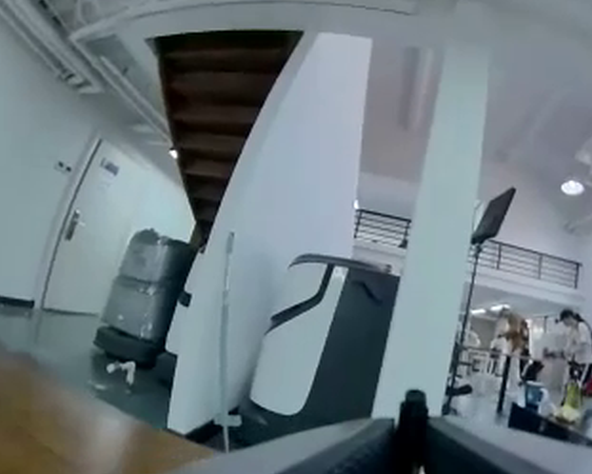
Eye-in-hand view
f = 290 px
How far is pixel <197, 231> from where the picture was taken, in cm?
~323.5 cm
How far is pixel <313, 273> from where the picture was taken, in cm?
~143.1 cm
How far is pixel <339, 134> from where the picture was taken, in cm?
~262.4 cm
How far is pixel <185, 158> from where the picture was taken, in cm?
~286.7 cm
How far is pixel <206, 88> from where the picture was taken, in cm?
~235.3 cm
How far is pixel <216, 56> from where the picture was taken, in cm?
~212.2 cm
